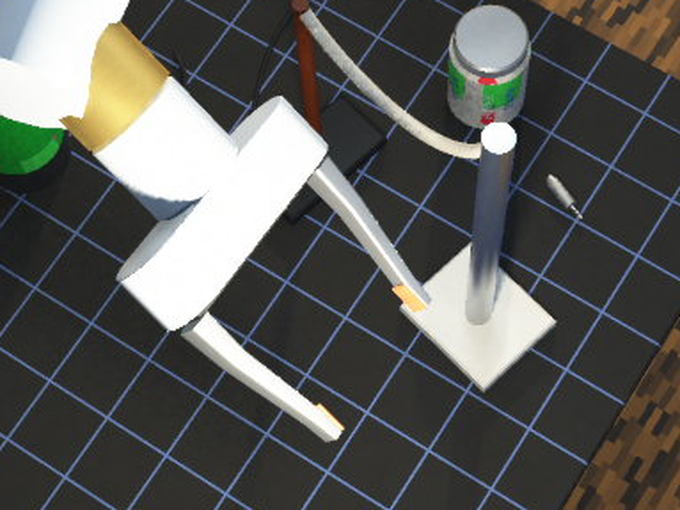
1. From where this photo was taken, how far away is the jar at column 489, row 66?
4.7 feet
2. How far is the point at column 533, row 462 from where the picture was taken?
4.7 feet
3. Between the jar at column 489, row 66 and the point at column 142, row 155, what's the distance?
1.7 feet
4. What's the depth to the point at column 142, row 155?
3.2 feet
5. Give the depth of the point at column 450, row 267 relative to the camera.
4.8 feet
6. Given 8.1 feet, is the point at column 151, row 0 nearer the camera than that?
yes
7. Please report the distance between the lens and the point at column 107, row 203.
5.0 feet
